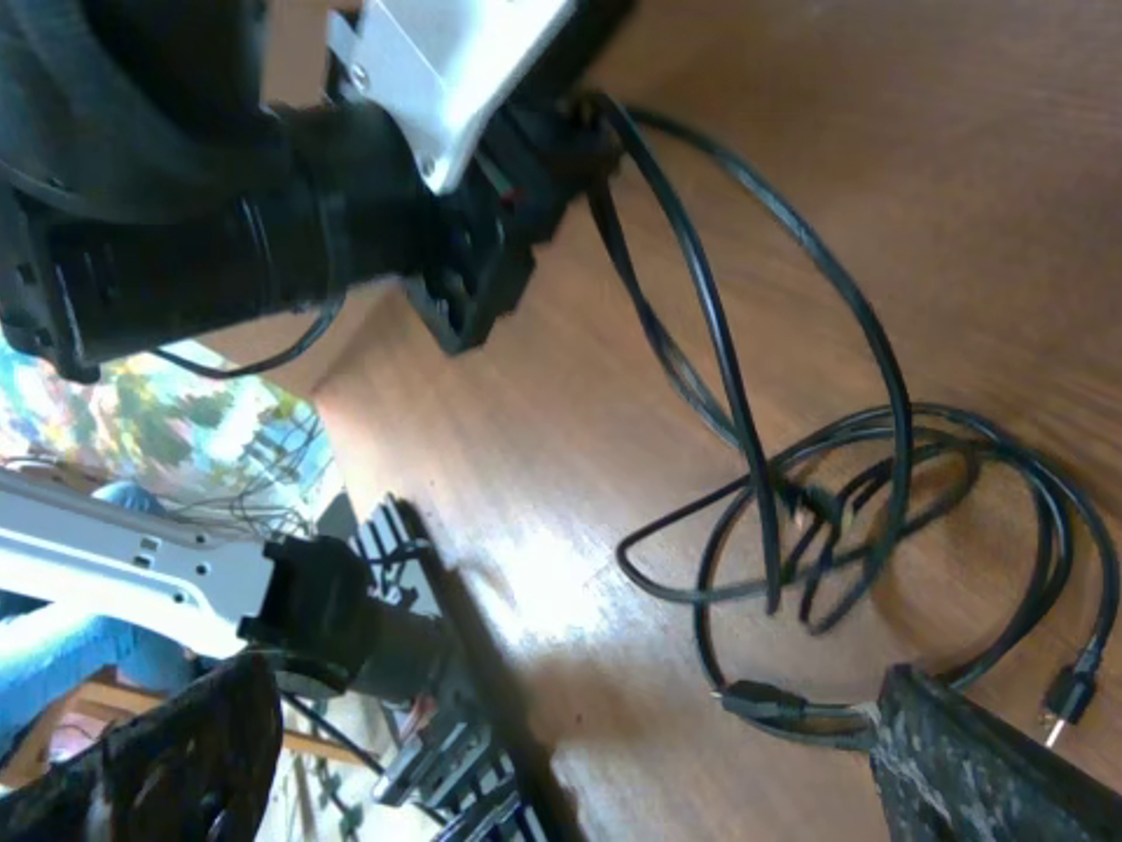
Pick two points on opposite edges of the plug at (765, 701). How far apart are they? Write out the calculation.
Physical size ≈ 4.9 cm
Endpoints: (716, 693), (806, 708)
Size in the image = √((806 - 716)² + (708 - 693)²) = 91 px
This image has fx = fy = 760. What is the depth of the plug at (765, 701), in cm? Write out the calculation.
Distance = focal length · physical size / size in the image = 760 · 4.9 / 91 = 40.9 cm
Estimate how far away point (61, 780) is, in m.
0.062
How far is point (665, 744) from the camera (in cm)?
41.5
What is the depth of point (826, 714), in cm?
36.3
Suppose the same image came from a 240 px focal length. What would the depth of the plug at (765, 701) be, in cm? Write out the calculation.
Distance = focal length · physical size / size in the image = 240 · 4.9 / 91 = 12.9 cm
